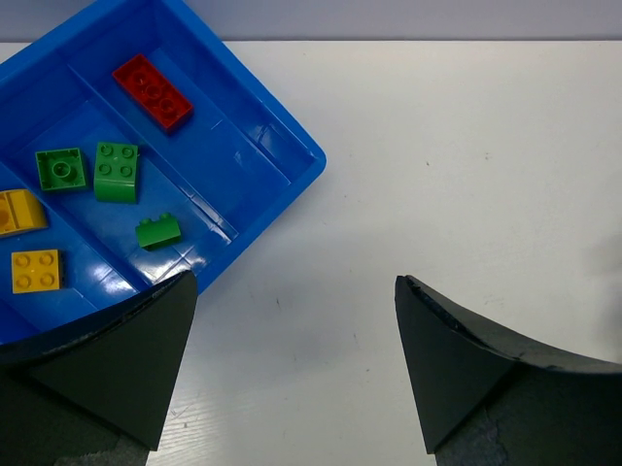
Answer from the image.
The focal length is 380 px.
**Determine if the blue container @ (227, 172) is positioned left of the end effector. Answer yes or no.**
yes

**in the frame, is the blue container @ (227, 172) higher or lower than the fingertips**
higher

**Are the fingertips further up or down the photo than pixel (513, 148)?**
down

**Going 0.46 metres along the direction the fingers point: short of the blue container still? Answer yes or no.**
no

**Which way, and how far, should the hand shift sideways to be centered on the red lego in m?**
0.145 metres left

